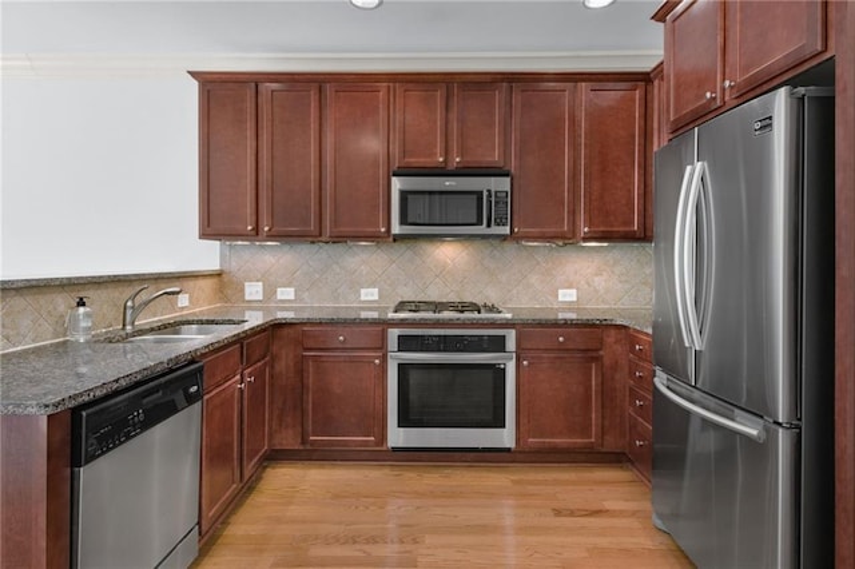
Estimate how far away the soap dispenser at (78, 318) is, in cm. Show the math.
Edges: (81, 295), (79, 341)
Physical size: about 19.2 cm
Size in pixels = sqrt((81 - 79)^2 + (341 - 295)^2) = 46 px
Focal length: about 550 px
Depth = focal length * physical size / size in pixels = 550 * 19.2 / 46 = 229.6 cm
